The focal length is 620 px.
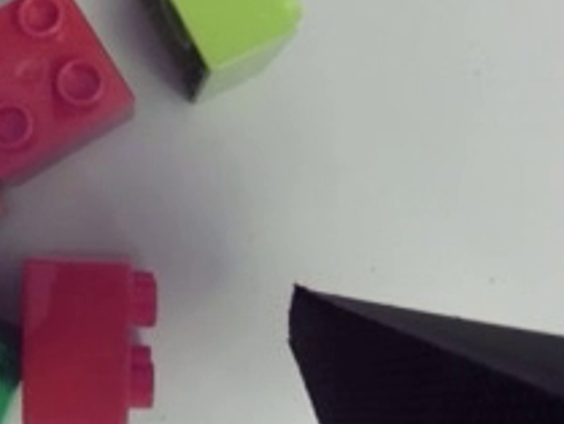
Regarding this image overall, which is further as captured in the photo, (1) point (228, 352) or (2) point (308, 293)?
(1) point (228, 352)

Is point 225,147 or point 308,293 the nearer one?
point 308,293

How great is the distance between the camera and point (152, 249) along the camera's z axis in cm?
13.4

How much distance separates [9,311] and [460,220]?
0.363 ft

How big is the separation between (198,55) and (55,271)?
1.84 inches

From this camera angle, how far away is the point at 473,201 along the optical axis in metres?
0.154

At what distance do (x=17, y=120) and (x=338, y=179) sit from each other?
0.243 ft

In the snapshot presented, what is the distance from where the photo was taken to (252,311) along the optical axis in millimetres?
140

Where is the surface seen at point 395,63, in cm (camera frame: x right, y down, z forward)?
(2.9, -3.6, 14.9)

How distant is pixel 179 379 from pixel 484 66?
110 mm

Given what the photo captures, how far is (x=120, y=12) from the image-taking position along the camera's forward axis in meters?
0.133

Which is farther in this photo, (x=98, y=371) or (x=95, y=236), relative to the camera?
(x=95, y=236)

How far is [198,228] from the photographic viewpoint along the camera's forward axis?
137mm

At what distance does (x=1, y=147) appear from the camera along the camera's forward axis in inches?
4.13

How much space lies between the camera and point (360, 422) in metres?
0.091

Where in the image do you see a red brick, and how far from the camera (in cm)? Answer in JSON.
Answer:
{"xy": [87, 347], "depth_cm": 10.1}

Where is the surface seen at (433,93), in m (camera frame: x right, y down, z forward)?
(0.039, -0.029, 0.152)

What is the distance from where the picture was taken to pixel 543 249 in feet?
0.524
